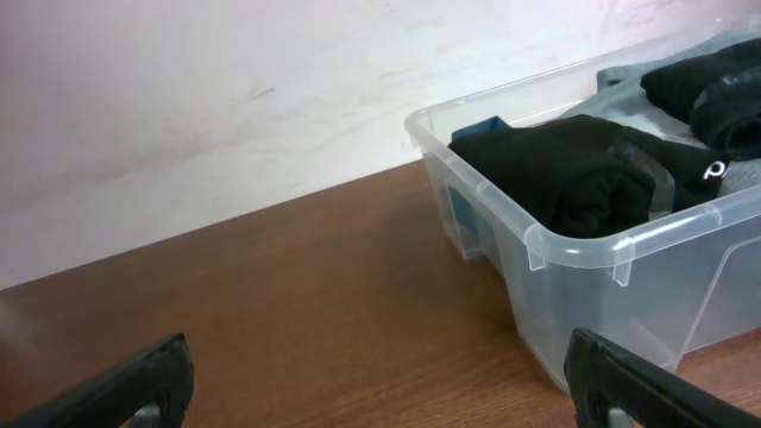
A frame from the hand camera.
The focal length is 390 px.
the container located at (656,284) distance (gripper tips): 175 millimeters
